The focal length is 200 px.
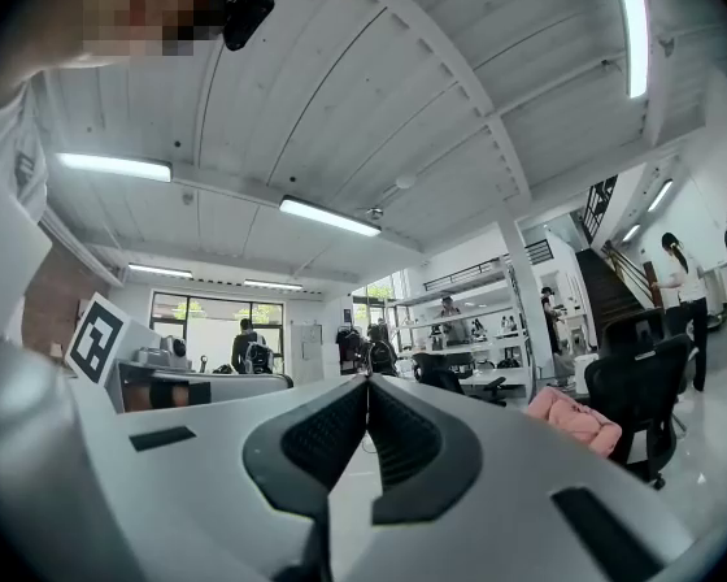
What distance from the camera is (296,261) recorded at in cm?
382.2

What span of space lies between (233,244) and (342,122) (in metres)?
2.63

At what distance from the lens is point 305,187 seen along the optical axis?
6.487 feet

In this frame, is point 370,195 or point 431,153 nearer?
point 431,153

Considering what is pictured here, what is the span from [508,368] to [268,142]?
12.830 ft

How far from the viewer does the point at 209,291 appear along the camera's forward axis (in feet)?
14.49

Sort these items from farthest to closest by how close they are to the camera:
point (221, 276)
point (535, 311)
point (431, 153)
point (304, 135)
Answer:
1. point (221, 276)
2. point (535, 311)
3. point (431, 153)
4. point (304, 135)

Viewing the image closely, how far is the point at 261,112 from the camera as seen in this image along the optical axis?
42.99 inches

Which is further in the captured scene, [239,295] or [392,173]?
[239,295]

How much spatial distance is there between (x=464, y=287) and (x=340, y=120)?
263.8 cm

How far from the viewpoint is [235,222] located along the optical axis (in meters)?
2.38

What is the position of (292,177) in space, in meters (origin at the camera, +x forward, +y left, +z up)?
(1.811, 0.752, 1.178)

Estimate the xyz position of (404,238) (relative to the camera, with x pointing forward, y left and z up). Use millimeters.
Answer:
(3275, -707, 912)

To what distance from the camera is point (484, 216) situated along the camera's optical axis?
101.24 inches

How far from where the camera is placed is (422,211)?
8.532ft

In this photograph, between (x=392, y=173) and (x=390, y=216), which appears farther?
(x=390, y=216)

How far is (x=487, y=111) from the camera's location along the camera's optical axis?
3.204 ft

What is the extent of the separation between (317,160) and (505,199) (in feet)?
8.65

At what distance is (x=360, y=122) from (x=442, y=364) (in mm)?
2204

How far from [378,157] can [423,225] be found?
5.148 ft

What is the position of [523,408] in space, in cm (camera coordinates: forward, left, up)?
(175.0, -189.8, -144.7)

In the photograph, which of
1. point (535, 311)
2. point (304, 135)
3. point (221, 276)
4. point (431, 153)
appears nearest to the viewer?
point (304, 135)

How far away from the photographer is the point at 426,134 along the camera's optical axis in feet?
4.64
